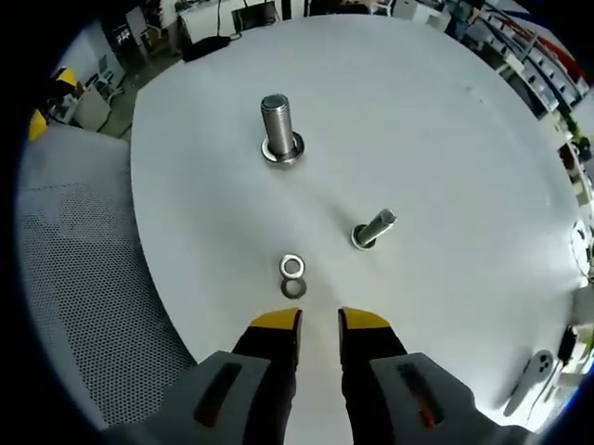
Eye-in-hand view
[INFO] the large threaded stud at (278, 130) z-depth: 12.7 cm
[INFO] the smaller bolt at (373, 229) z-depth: 11.0 cm
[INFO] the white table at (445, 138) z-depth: 18.7 cm
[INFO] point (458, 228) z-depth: 15.6 cm
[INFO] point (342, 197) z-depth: 16.2 cm
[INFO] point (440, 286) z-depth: 14.1 cm
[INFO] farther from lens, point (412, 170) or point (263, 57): point (263, 57)
